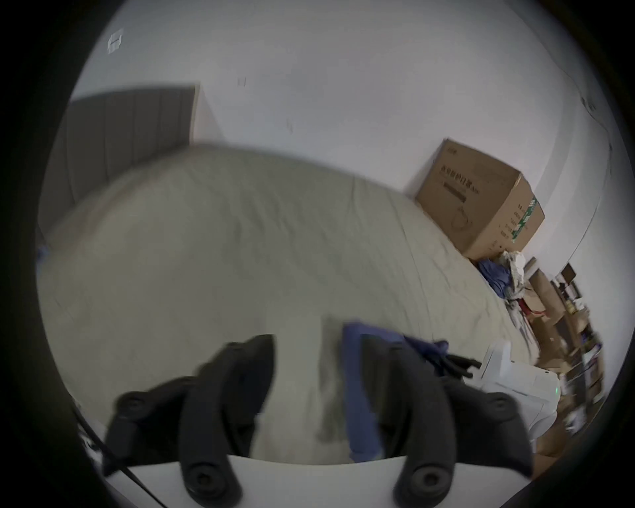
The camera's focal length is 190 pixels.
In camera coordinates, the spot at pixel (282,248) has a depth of 14.3 inches.
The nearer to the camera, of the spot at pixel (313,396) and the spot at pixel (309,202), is the spot at pixel (313,396).
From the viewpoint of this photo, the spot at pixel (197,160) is 23.2 inches away.
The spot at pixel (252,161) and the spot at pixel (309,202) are 15.2 inches apart.
